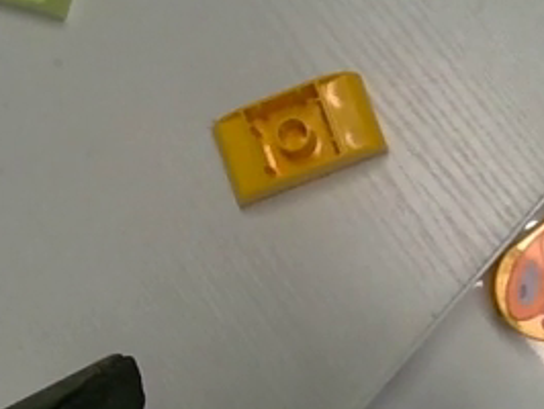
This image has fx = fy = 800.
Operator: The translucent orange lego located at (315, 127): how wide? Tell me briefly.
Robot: Looks like 3.5 centimetres.
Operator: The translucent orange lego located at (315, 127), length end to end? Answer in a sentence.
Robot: It's about 5.8 centimetres long.
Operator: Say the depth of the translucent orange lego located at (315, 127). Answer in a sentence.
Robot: That's 30.5 centimetres.
